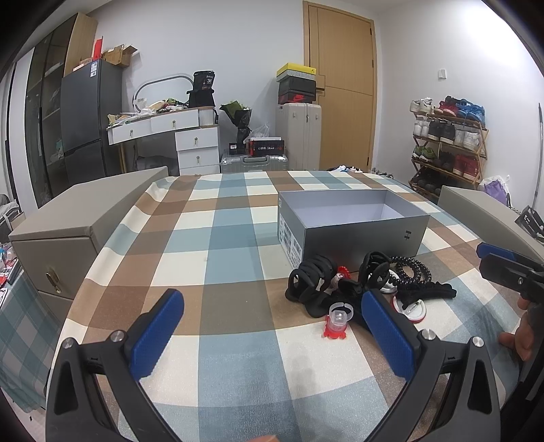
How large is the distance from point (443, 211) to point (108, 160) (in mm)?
2140

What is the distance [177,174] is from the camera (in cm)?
166.2

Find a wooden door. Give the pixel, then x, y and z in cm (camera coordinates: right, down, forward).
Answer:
[343, 85], at (76.7, -160.0, 176.8)

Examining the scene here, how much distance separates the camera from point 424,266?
0.706 feet

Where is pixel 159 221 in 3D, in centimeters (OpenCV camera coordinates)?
(-19.6, -1.9, 32.7)

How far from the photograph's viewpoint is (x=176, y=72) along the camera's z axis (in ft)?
4.647

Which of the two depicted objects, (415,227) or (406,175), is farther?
(406,175)

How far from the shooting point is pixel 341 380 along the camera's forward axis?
0.386 ft

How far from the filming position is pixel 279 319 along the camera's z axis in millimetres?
170

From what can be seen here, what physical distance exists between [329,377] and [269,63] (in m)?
2.256

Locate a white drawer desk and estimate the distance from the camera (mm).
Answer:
(189, 136), 1394 mm

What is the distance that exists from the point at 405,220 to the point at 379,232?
0.041 m

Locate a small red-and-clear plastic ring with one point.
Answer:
(336, 322)

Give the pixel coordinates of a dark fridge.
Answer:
[89, 112]

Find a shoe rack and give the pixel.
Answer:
[445,142]

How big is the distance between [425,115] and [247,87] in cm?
161.2

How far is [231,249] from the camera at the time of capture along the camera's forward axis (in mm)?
262

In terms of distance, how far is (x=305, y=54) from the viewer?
5.051ft

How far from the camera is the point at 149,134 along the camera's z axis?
1291 mm

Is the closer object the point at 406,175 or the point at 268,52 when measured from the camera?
the point at 268,52

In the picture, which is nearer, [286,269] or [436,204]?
[286,269]

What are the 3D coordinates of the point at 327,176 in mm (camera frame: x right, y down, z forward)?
(159, -163, 581)
